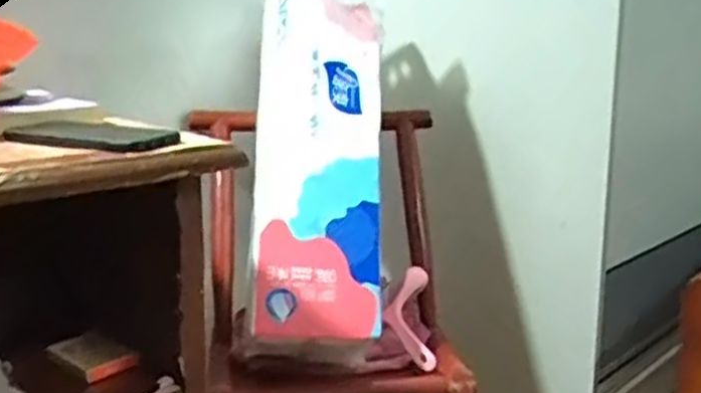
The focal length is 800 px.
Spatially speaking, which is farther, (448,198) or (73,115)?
(448,198)

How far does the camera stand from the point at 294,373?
1.14 metres

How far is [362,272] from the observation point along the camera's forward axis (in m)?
1.10

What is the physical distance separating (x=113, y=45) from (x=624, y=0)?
2.465 feet

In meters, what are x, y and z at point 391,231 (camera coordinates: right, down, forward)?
(0.068, 0.058, 1.299)

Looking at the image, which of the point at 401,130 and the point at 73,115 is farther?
the point at 401,130

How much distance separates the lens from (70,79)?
4.030 ft

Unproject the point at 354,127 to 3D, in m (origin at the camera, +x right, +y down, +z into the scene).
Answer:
(0.006, -0.101, 1.162)

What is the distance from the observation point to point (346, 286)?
108.8 cm

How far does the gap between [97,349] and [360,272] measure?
0.35m

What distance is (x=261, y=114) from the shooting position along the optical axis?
1.18m

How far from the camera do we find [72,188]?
2.411 feet

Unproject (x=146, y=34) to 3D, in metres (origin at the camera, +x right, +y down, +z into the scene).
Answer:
(-0.308, -0.244, 1.230)

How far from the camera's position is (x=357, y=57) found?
1186 millimetres

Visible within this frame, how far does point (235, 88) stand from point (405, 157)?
30.6 centimetres

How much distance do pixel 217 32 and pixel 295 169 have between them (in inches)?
11.95

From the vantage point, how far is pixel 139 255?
887mm

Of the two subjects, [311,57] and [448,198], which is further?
[448,198]

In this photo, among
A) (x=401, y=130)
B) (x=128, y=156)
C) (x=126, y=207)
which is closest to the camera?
(x=128, y=156)

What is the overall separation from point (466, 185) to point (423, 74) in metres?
0.22

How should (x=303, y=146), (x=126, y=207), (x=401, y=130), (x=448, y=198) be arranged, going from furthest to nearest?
(x=448, y=198) → (x=401, y=130) → (x=303, y=146) → (x=126, y=207)

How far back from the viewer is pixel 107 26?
3.957ft

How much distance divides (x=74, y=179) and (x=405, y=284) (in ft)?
2.02
